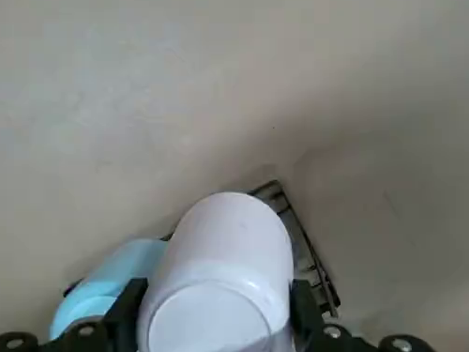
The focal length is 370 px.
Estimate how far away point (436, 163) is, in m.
0.318
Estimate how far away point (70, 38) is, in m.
0.301
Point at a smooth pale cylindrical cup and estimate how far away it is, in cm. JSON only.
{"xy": [215, 340], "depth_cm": 12.8}
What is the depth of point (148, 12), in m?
0.296
